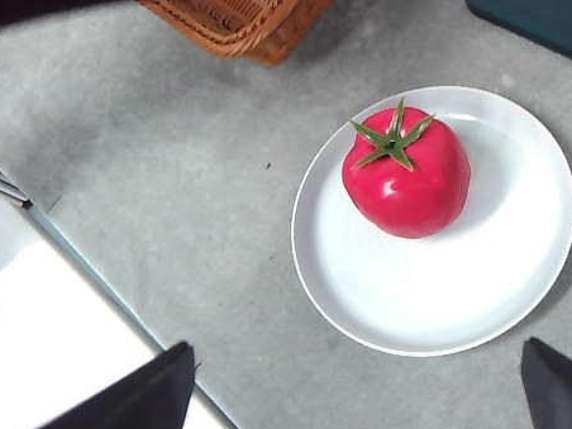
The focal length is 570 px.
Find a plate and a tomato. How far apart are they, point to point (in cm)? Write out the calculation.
Plate: pixel (437, 295), depth ≈ 36.1 cm
Tomato: pixel (405, 166), depth ≈ 32.3 cm
Offset across the image ≈ 8.2 cm
Depth offset = 36.1 − 32.3 = 3.8 cm
Distance = √(offset across the image² + depth offset²) = √(8.2² + 3.8²) = 9.0 cm
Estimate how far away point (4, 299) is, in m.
0.488
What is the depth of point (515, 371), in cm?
33.2
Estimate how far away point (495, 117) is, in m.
0.384
